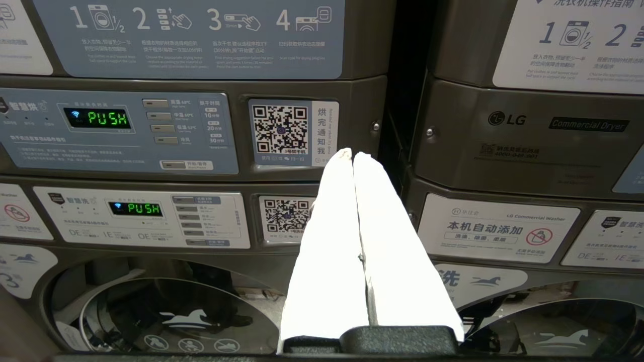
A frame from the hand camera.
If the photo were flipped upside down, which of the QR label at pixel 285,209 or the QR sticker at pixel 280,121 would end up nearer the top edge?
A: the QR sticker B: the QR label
B
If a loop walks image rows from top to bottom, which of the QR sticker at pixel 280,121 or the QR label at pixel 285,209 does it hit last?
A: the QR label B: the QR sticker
A
